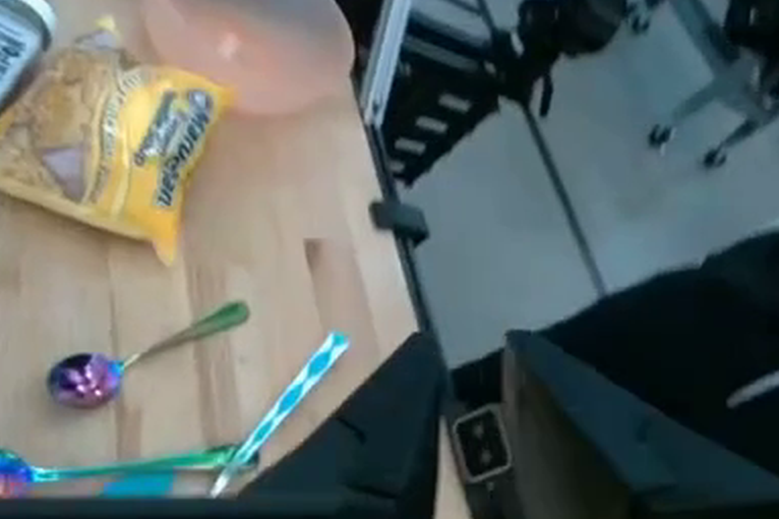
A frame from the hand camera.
Prompt: hey, could you tell me where the yellow noodle packet is compared to the gripper's fingertips? i'd like x, y, z in meters, with the camera's axes being x right, y up, z backward.
Response: (-0.188, 0.075, -0.267)

